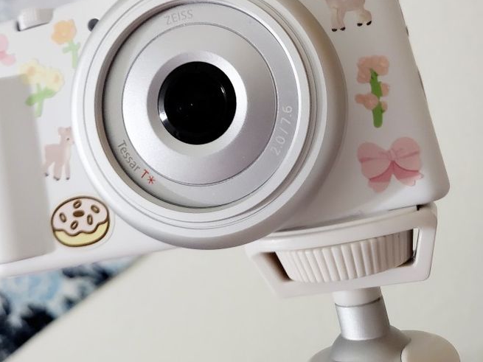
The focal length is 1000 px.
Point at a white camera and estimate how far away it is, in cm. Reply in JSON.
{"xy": [200, 108], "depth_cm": 21.8}
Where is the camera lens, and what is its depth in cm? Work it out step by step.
Position in the image: (197, 102)
Edges: (195, 144), (199, 62)
Size in pixels = sqrt((199 - 195)^2 + (144 - 62)^2) = 82 px
Physical size: about 1.8 cm
Depth = focal length * physical size / size in pixels = 1000 * 1.8 / 82 = 22.0 cm
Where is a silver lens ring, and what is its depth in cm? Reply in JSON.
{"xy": [291, 148], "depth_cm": 20.9}
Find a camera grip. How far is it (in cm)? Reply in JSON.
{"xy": [6, 170], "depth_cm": 24.1}
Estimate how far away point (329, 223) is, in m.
0.22
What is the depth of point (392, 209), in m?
0.22
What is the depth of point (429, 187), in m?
0.22
